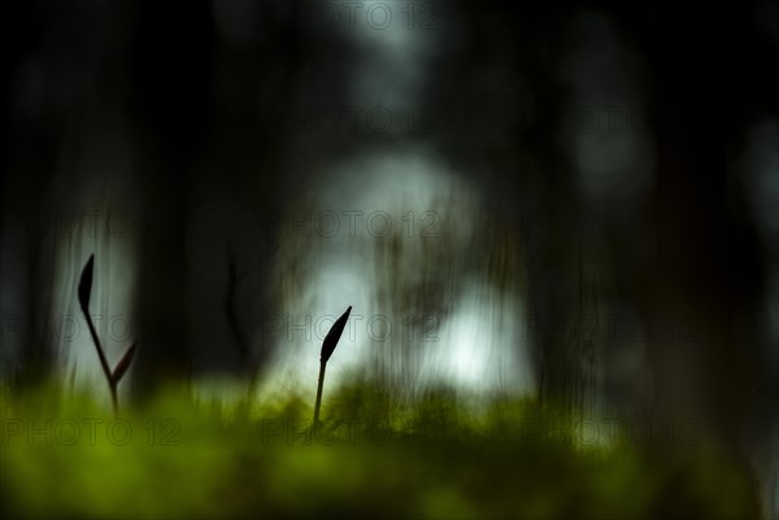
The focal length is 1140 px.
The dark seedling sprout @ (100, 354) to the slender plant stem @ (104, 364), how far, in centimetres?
I get 0.6cm.
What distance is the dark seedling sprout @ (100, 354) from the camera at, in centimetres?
It's 54.2cm away.
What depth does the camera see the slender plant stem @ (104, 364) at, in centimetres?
Around 54.5cm.
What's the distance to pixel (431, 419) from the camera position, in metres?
Estimated at 0.547m.
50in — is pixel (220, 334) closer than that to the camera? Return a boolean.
True
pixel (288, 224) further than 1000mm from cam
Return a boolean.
False
